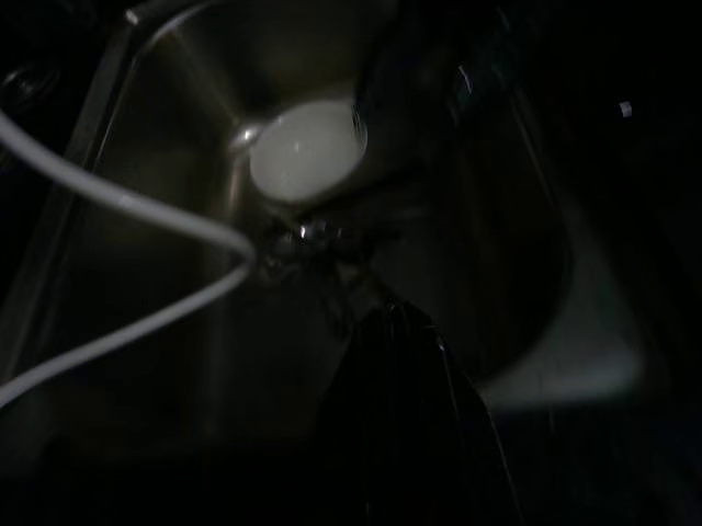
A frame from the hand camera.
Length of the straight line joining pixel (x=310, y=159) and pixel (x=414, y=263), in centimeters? 18.7 centimeters
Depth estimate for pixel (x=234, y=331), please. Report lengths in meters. 0.428 meters
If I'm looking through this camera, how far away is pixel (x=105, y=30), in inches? 18.0 inches
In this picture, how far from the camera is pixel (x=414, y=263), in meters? 0.422 meters
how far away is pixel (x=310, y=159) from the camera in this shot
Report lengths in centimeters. 52.0 centimeters
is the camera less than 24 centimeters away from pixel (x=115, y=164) No
